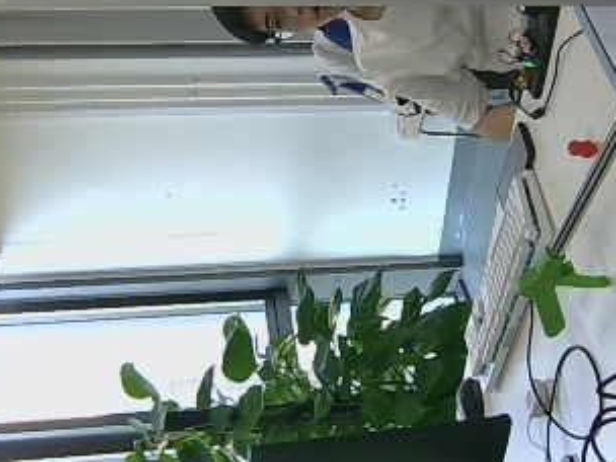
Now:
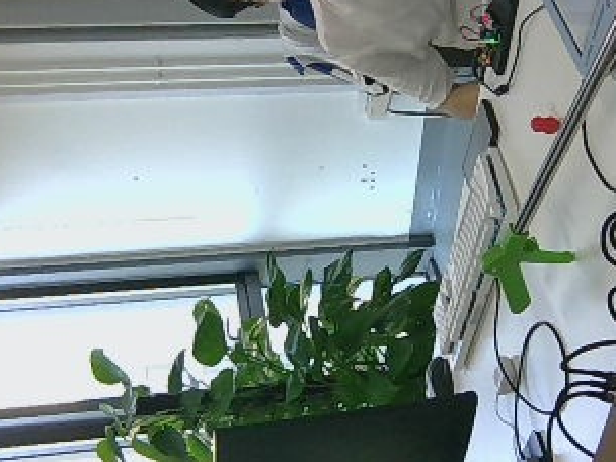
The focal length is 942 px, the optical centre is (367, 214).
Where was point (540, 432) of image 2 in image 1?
[573, 457]
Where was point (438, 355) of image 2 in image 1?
[469, 377]
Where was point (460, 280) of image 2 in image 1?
[494, 302]
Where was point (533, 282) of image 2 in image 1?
[568, 306]
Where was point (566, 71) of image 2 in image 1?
[604, 96]
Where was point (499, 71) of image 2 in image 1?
[535, 95]
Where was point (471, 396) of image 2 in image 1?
[504, 419]
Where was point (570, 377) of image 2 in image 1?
[605, 402]
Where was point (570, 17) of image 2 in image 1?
[609, 42]
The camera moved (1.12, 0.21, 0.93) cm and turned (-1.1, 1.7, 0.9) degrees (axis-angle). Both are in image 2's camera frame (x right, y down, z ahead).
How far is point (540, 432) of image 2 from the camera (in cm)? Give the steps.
Same point in image 1: (573, 457)
Lens distortion: small
With the camera's turn undone = (573, 457) rotated by (1.1, -1.7, -0.9) degrees = (547, 433)
Parallax in x = 547 − 540 = 7 px, too small to triangulate
Depth by eye ≈ 129.0 cm
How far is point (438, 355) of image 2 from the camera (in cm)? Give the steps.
Same point in image 1: (469, 377)
Lens distortion: small
With the camera's turn undone = (469, 377) rotated by (1.1, -1.7, -0.9) degrees = (443, 357)
Parallax in x = 443 − 438 = 5 px, too small to triangulate
Depth by eye ≈ 174.3 cm
